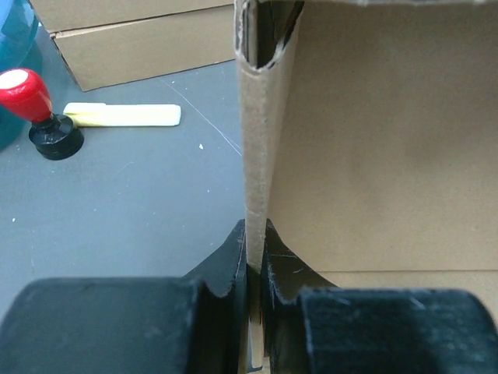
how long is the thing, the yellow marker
11 cm
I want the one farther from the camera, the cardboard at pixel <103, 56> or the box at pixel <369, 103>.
the cardboard
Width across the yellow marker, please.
2 cm
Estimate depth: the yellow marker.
30 cm
